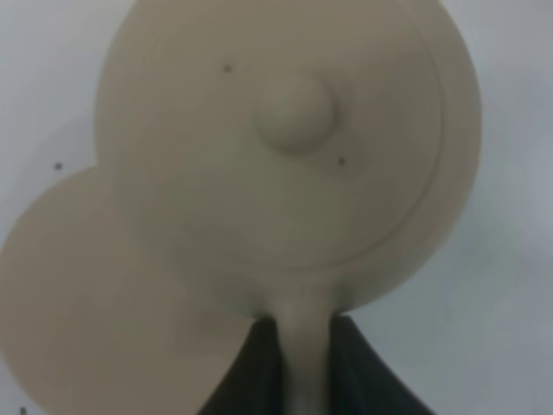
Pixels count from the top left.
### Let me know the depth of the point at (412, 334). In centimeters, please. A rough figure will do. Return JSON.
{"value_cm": 24}

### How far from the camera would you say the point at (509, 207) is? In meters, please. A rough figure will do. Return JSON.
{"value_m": 0.24}

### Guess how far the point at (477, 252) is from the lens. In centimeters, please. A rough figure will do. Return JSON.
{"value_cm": 24}

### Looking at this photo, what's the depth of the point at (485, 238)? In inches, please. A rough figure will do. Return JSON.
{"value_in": 9}

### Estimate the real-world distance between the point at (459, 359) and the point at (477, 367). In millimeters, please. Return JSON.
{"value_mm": 10}

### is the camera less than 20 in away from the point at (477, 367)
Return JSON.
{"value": true}

